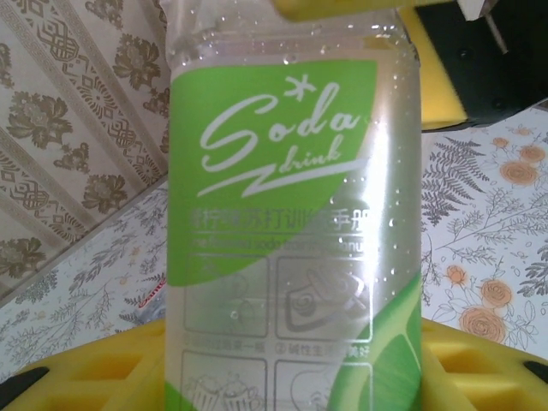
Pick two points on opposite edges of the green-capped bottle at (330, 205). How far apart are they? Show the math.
Actual size: about 4.7 cm
Endpoints: (169, 205), (419, 205)
Apparent size = 419 - 169 = 250 px
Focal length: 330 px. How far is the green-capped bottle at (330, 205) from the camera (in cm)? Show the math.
Depth = focal length * actual size / apparent size = 330 * 4.7 / 250 = 6.2 cm
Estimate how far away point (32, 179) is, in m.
0.421
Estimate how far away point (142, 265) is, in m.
0.432
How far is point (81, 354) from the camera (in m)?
0.068
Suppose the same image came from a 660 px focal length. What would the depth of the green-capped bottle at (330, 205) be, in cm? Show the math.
Depth = focal length * actual size / apparent size = 660 * 4.7 / 250 = 12.4 cm
